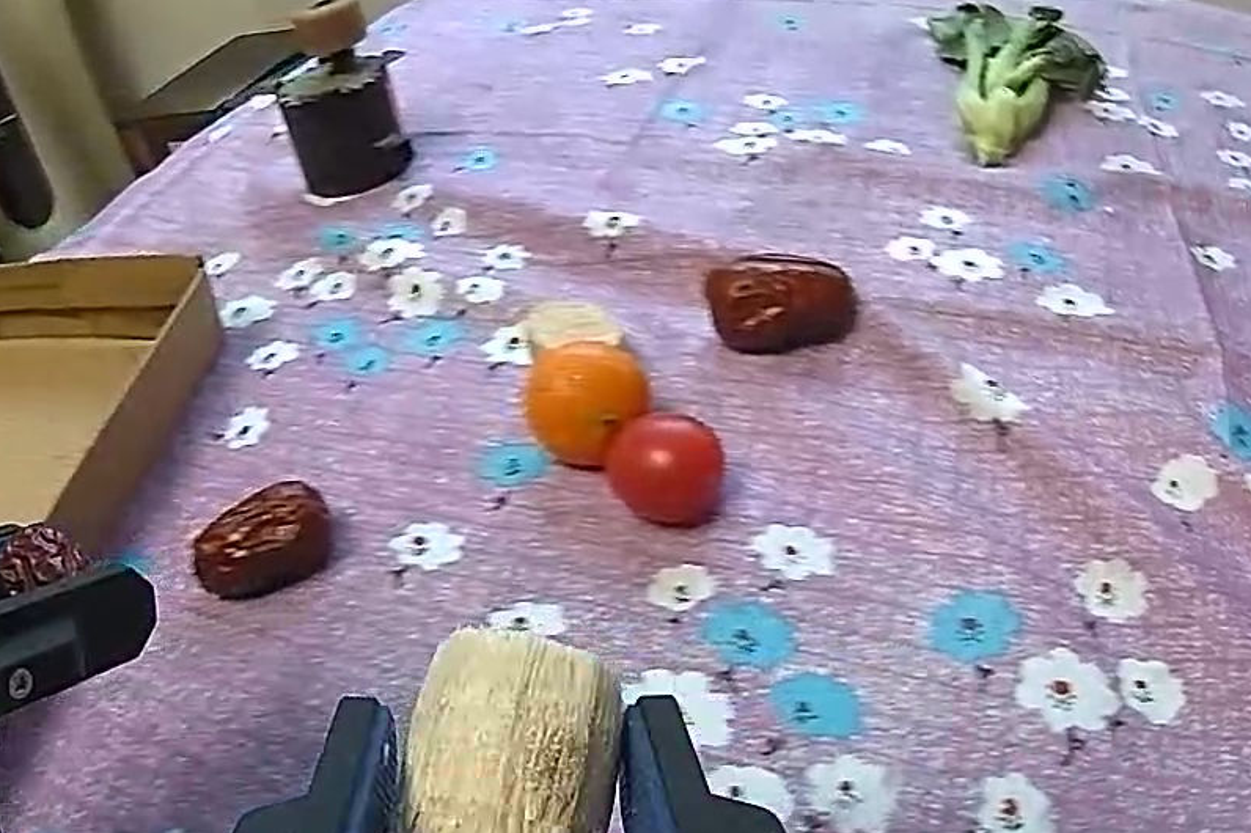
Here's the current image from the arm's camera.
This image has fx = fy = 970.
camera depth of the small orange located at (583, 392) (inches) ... 11
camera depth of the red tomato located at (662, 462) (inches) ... 10
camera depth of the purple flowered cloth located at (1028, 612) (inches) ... 9
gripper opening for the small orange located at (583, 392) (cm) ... 3
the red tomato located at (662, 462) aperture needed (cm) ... 3
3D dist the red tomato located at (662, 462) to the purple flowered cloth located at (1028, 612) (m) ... 0.11
